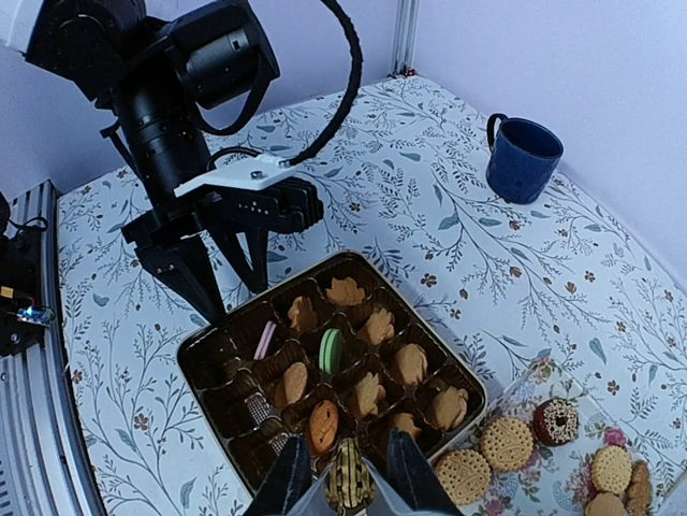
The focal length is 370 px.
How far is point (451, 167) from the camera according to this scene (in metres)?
0.489

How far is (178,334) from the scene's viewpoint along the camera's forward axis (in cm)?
32.5

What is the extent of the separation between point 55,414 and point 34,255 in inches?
8.83

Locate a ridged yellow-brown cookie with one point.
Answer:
[350, 474]

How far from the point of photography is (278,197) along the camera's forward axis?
195 mm

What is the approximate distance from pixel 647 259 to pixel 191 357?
1.881 ft

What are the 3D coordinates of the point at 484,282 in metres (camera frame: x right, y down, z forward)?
(0.150, 0.028, 0.372)

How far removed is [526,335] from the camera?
0.332 m

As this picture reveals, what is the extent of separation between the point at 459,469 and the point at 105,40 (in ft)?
1.264

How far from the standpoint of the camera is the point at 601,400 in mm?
285

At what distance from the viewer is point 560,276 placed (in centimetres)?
37.8

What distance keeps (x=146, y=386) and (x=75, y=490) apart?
129 millimetres

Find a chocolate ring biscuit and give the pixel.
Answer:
[555, 423]

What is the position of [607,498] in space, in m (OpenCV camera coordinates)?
(0.229, 0.212, 0.213)

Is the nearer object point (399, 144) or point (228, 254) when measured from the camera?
point (228, 254)

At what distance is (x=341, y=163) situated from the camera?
1.586 ft

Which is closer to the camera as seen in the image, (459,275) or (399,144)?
(459,275)

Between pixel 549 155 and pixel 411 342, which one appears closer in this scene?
pixel 411 342

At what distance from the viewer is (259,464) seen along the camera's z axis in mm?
226
